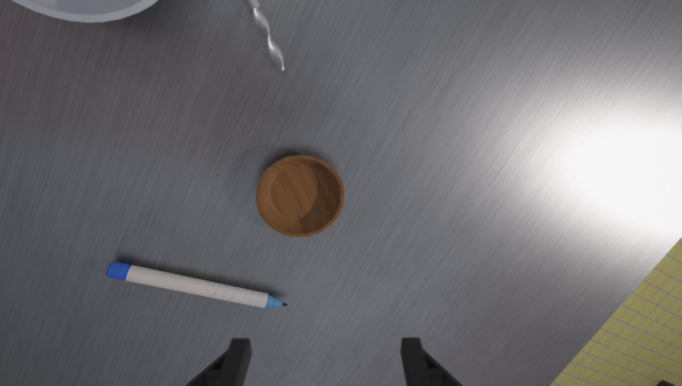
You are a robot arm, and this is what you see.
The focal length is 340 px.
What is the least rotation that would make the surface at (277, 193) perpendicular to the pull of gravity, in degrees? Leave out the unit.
0
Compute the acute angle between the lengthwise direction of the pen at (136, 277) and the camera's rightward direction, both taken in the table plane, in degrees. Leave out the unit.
21
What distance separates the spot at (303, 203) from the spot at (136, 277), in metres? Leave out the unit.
0.124
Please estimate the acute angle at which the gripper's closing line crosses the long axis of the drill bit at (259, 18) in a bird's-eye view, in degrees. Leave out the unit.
68
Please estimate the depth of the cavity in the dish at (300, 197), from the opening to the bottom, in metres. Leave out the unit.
0.009
